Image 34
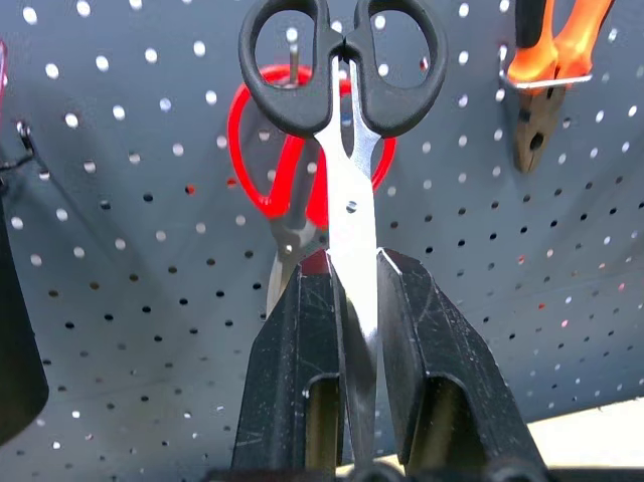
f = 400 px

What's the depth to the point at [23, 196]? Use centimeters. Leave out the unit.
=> 22.6
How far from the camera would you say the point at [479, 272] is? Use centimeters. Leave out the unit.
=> 29.1
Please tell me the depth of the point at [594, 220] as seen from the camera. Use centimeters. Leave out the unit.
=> 28.7
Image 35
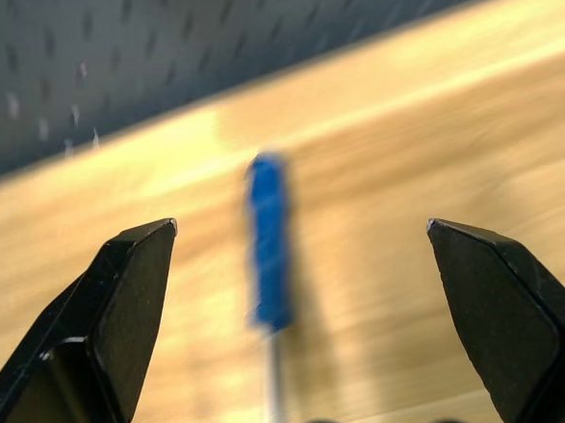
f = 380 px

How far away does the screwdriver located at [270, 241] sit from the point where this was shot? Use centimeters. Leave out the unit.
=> 18.5
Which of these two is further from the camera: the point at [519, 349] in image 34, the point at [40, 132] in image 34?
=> point at [519, 349] in image 34
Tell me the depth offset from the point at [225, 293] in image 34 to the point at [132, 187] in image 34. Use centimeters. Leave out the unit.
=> -3.7
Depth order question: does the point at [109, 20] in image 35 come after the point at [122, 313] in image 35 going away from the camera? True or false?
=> True.
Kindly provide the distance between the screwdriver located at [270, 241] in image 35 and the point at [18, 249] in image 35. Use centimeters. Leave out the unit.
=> 18.0
